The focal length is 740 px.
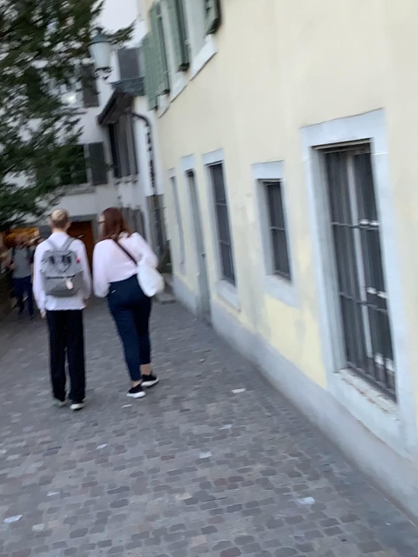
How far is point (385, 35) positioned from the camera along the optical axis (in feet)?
9.89

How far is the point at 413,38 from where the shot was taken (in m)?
2.77

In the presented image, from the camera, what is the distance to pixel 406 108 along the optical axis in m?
2.91

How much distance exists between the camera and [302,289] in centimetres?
491

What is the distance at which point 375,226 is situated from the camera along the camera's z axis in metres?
3.71

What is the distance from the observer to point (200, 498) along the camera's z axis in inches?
160

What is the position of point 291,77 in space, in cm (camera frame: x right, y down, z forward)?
(50, -122, 443)

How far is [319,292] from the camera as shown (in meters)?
4.54

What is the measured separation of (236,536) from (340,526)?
1.59 feet

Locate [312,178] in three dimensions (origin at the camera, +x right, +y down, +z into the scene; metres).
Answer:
(0.62, -0.61, 4.45)

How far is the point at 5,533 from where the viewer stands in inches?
156

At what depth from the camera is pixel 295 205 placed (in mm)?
4839

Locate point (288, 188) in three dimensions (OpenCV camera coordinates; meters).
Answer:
(0.53, -0.61, 4.96)
